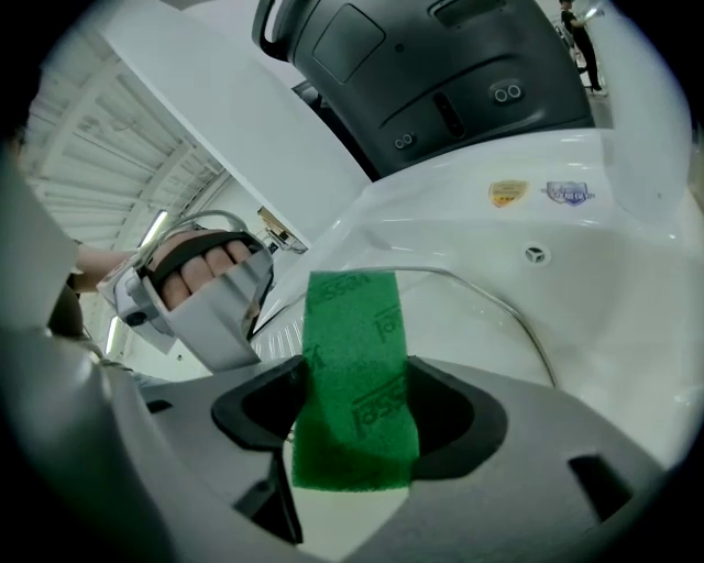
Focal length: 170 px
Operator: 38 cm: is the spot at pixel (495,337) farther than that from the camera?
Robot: nope
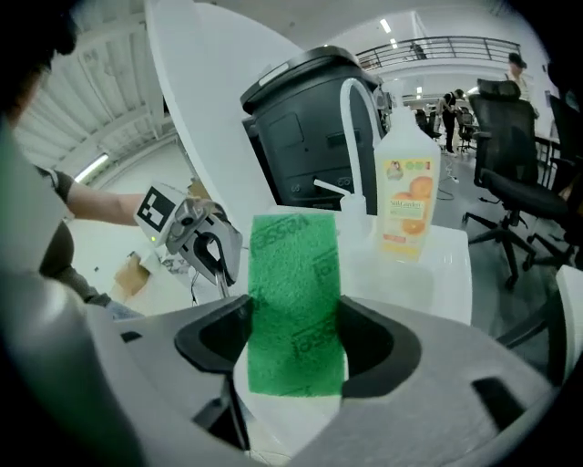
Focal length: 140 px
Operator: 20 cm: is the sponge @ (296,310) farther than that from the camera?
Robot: nope
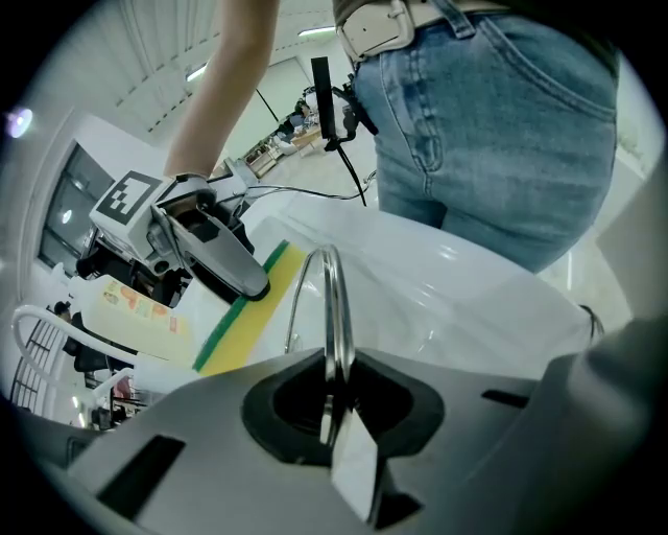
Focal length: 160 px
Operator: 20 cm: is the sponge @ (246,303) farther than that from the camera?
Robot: nope
